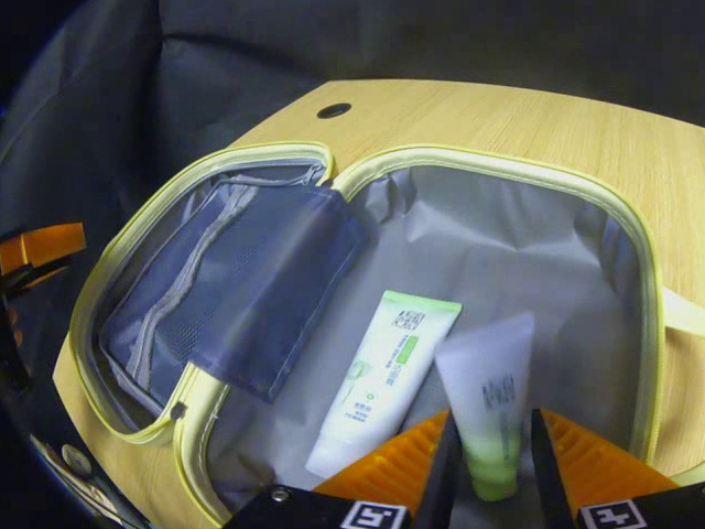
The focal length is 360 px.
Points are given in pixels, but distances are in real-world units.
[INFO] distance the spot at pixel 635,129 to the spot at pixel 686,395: 14 inches
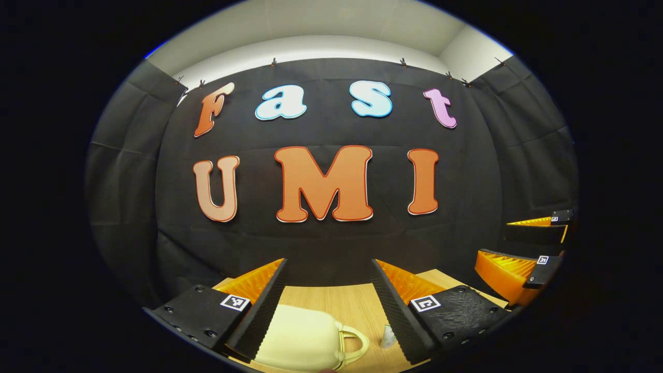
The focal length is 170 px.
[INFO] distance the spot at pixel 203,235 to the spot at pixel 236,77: 37 inches
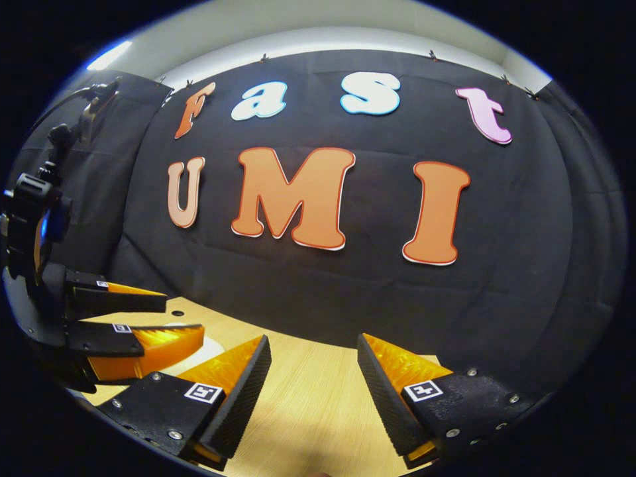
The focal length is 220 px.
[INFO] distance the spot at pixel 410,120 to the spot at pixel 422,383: 26 inches
